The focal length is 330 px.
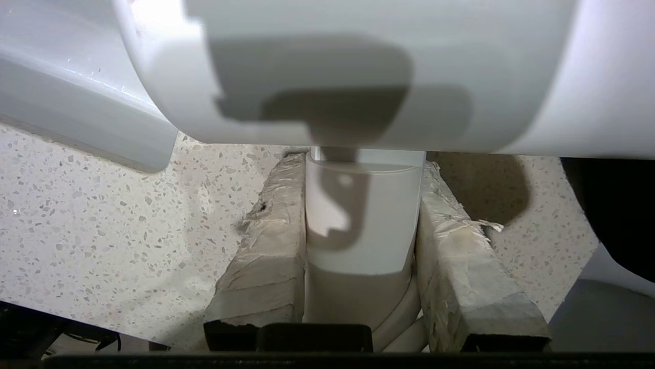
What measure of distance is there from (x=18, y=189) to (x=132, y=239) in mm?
72

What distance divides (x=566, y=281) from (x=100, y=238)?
346mm

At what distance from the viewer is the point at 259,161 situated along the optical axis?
21.2 cm

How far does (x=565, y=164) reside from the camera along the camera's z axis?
9.07 inches

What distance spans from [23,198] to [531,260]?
0.355 meters

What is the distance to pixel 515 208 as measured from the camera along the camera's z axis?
0.240 metres

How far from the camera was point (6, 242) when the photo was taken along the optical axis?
20.9 centimetres

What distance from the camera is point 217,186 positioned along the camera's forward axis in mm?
213

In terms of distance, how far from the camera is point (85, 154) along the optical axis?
0.677 ft

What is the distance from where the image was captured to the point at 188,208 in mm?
215

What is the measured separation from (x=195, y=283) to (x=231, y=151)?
3.84 inches

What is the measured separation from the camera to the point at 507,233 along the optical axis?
0.797 feet

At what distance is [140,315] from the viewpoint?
23.0 centimetres

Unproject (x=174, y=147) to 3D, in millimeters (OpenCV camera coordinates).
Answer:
(-99, -23, 208)

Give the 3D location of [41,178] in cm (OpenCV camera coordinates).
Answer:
(-17.9, -0.3, 20.2)

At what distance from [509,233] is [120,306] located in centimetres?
28.5

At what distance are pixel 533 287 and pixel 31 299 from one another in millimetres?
366

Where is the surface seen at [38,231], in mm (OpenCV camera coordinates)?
(-188, 31, 209)
